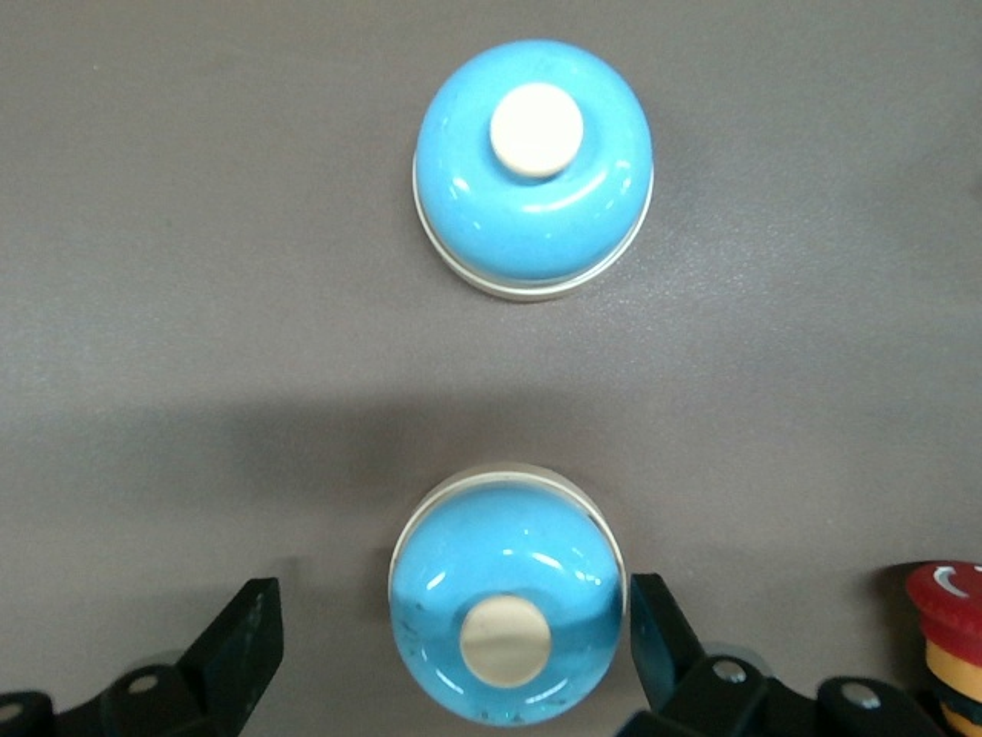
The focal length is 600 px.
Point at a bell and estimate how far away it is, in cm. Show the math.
Location: (507, 607)
Endpoints: (390, 604), (625, 585)
Size in the image = sqrt((625 - 390)**2 + (604 - 585)**2) = 236 px
Actual size ~ 5.7 cm
Distance = focal length * actual size / size in the image = 600 * 5.7 / 236 = 14.5 cm
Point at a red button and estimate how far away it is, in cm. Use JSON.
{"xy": [950, 616], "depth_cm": 14.2}
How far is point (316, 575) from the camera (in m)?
0.17
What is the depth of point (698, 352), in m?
0.17
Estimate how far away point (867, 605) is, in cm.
16.5
